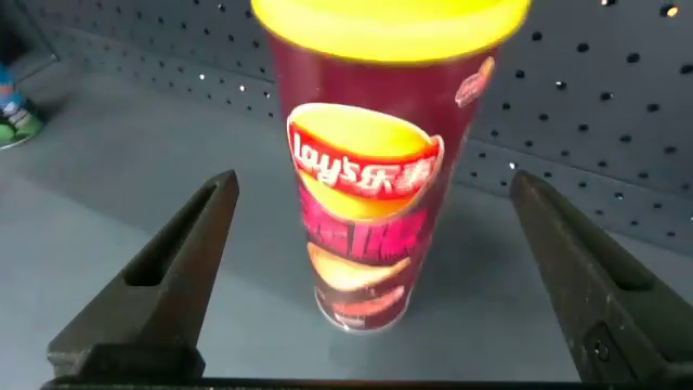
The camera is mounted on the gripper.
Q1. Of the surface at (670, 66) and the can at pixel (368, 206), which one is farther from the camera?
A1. That would be the surface at (670, 66).

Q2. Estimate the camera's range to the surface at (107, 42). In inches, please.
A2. 15.4 inches, roughly.

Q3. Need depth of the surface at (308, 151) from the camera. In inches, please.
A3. That's 4.1 inches.

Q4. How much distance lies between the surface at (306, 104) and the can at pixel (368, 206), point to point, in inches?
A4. 1.6 inches or so.

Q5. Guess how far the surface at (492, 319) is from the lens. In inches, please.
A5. It's roughly 9.7 inches from the lens.

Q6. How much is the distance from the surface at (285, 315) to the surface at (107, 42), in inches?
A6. ~14.5 inches

